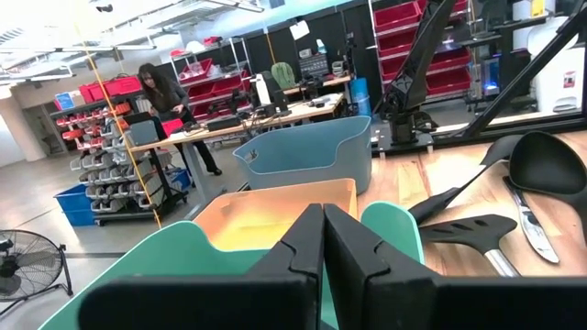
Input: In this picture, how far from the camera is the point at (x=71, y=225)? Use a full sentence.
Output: The distance between the lens and the point at (x=71, y=225) is 361.9 centimeters.
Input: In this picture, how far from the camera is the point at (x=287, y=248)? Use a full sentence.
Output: The distance between the lens and the point at (x=287, y=248) is 7.1 centimeters.
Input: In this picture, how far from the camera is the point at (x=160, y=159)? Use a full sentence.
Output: The distance between the lens and the point at (x=160, y=159) is 327.8 centimeters.
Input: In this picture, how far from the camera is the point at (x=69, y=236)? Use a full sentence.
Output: The distance between the lens and the point at (x=69, y=236) is 333.2 centimeters.
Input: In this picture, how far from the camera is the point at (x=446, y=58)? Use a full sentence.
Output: The distance between the lens and the point at (x=446, y=58) is 373.2 centimeters.
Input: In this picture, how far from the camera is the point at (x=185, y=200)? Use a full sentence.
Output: The distance between the lens and the point at (x=185, y=200) is 350.9 centimeters.
